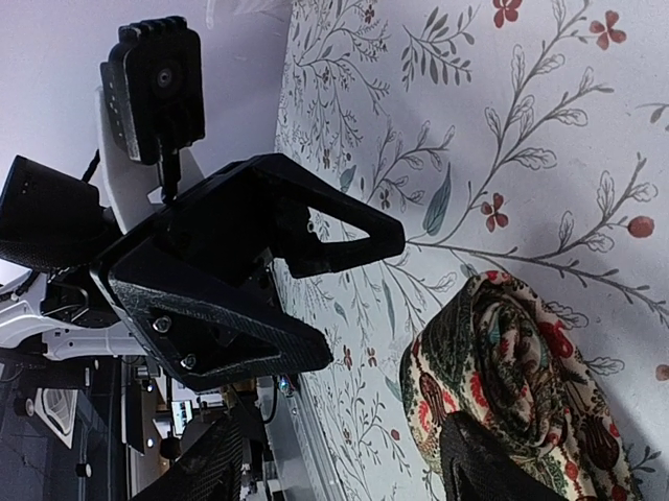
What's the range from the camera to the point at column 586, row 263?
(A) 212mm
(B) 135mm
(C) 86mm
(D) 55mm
C
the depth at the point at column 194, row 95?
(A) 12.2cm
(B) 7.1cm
A
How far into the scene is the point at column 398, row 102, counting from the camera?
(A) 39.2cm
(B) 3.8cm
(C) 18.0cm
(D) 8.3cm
C
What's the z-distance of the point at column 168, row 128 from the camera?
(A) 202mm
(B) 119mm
B
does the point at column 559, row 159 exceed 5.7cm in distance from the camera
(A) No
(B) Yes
B
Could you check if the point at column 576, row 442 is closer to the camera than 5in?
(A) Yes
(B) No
A
